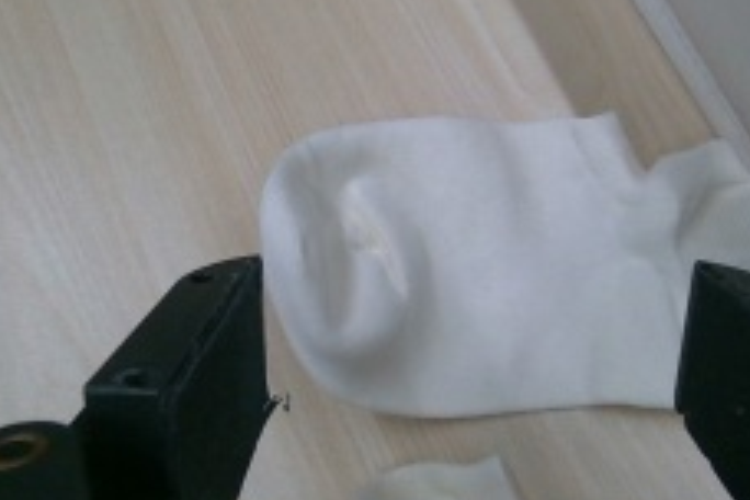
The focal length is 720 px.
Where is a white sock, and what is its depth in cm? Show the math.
Location: (485, 251)
Opposite edges: (523, 121), (536, 407)
Size in pixels = √((536 − 523)² + (407 − 121)²) = 286 px
Physical size ≈ 8.5 cm
Depth = focal length × physical size ÷ size in pixels = 720 × 8.5 ÷ 286 = 21.4 cm
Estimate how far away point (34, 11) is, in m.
0.23
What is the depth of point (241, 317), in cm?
8.9
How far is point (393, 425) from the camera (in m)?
0.19
